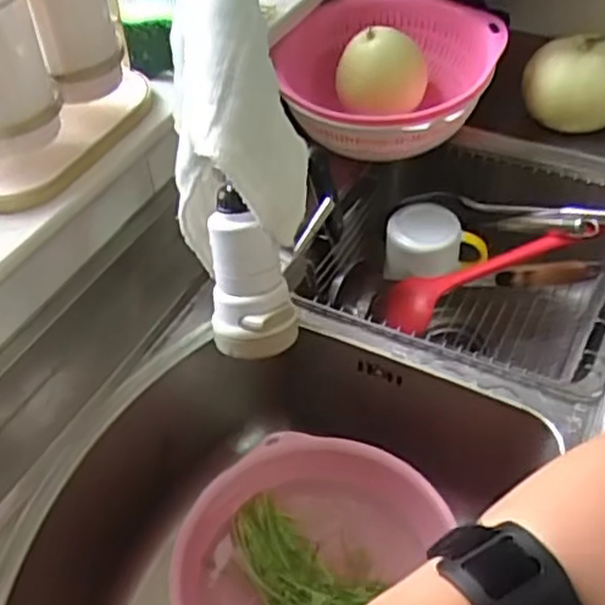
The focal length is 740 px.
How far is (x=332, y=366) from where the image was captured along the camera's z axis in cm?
73.3

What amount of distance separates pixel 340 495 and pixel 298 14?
517 millimetres

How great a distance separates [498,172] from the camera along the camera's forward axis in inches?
33.43

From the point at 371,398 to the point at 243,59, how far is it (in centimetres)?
41.4

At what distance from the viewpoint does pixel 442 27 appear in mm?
826

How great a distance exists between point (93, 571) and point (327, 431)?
27.1 centimetres

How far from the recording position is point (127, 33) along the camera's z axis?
685 millimetres

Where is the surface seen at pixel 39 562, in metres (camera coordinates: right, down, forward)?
(-0.254, 0.251, 0.712)

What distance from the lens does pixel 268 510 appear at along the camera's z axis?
0.726 m

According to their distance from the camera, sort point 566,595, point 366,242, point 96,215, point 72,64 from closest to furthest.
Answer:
1. point 566,595
2. point 72,64
3. point 96,215
4. point 366,242

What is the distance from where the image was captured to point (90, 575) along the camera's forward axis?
2.359 feet

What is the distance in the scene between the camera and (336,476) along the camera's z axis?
28.77 inches

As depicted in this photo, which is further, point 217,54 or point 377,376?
point 377,376

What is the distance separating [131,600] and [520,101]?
2.275 feet

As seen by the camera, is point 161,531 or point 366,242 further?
point 366,242

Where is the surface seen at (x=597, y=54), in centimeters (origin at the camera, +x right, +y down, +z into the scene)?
(31.1, -26.3, 79.1)

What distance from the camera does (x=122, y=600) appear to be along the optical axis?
28.22 inches

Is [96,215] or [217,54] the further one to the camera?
[96,215]

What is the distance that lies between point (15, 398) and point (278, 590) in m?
0.386

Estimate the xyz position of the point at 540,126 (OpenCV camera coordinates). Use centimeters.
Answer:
(27.3, -20.2, 85.6)

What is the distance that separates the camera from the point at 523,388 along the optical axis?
65.2 centimetres

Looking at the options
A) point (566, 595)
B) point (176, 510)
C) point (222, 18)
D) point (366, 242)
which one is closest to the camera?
point (566, 595)

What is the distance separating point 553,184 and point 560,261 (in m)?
0.086
